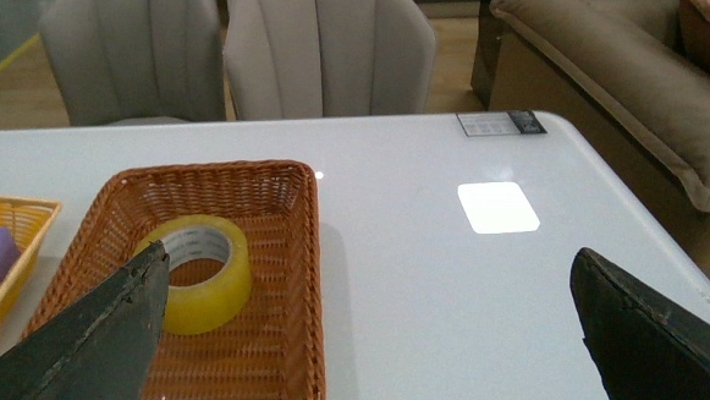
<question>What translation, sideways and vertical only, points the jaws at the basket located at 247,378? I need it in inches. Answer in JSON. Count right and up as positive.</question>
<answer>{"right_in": -3.2, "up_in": -12.5}</answer>
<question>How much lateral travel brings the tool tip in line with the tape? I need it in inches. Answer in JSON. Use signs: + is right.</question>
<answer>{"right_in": -5.1}</answer>
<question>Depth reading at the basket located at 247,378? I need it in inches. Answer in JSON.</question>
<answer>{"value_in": 16.8}</answer>
